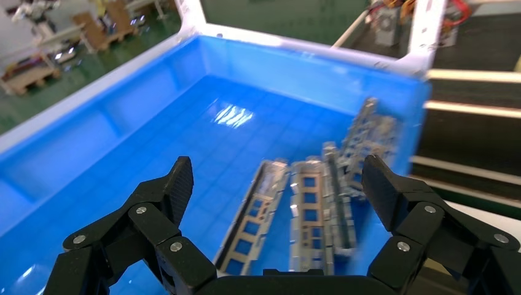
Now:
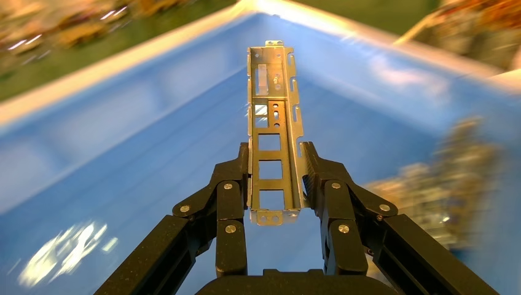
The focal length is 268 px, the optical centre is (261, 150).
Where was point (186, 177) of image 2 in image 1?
hidden
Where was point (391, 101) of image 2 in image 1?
[319, 95]
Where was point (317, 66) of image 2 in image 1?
[255, 75]
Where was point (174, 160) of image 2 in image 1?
[137, 177]
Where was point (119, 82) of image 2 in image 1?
[75, 117]
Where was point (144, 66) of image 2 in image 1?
[97, 100]
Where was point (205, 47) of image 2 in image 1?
[152, 75]
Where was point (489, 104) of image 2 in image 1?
[388, 85]
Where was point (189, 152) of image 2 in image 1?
[150, 168]
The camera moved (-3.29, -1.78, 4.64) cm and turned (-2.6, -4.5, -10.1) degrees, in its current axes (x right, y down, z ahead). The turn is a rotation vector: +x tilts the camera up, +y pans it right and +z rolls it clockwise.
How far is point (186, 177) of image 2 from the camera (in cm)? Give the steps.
In image 1: hidden, so can't triangulate
Depth: about 28.0 cm
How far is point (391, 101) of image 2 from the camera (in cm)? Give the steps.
In image 1: (319, 95)
Lens distortion: small
Without the rotation = (319, 95) rotated by (2.6, 4.5, 10.1) degrees = (352, 94)
Disparity in x = 352 - 391 = -39 px
Pixels from centre = 352 - 261 = 91 px
Depth = (focal length * move right - pixels from centre * move ahead) / disparity = (268 * (-3.29) - 91 * 4.64) / (-39) = (-881.72 - 422.24) / (-39) = -1303.96 / (-39) = 33.4 cm
